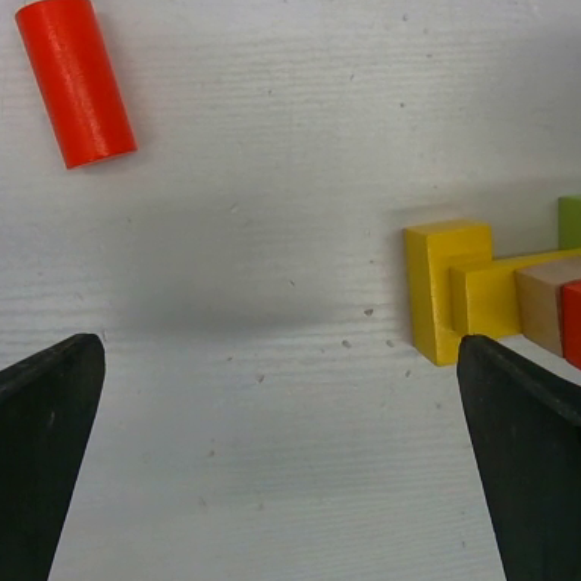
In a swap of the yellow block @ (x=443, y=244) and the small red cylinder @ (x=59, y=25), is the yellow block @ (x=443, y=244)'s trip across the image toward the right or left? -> left
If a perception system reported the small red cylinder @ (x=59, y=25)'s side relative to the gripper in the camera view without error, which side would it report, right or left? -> left
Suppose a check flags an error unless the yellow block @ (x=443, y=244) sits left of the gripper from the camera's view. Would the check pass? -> no
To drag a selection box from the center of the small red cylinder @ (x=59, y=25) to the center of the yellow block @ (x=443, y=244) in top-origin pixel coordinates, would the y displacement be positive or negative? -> positive
